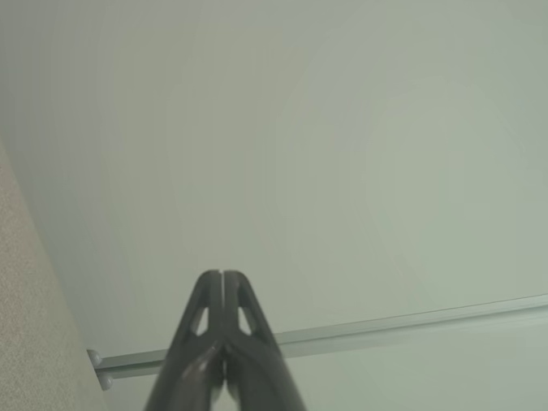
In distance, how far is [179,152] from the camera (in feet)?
2.098

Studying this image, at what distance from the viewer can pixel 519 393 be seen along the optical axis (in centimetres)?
90.2

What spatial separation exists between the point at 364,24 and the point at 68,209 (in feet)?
1.780

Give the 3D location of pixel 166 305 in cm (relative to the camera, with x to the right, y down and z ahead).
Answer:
(-20.5, 19.0, 72.3)

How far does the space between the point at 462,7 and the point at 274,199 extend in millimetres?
386

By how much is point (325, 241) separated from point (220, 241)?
7.45 inches

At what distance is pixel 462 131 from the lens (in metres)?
0.689

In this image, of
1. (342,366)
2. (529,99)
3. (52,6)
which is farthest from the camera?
(342,366)

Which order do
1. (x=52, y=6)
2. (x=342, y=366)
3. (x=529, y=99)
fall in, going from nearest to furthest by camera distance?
(x=52, y=6)
(x=529, y=99)
(x=342, y=366)

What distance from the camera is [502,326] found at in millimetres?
835

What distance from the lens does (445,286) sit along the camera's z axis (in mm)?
784

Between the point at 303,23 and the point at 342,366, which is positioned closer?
the point at 303,23

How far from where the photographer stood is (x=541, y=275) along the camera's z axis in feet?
2.629

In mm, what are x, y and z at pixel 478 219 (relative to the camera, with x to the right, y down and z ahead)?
(363, 27, 747)

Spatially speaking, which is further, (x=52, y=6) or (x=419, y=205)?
(x=419, y=205)

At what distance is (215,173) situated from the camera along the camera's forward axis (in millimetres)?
658

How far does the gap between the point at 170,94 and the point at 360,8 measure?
11.81 inches

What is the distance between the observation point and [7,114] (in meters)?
0.579

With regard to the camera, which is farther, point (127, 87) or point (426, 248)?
point (426, 248)

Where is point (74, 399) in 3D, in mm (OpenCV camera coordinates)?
(-200, 193, 358)

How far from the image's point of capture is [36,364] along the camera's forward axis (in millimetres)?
304

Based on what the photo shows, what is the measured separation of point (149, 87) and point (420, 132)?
0.432m

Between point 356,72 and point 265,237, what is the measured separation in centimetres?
29.8
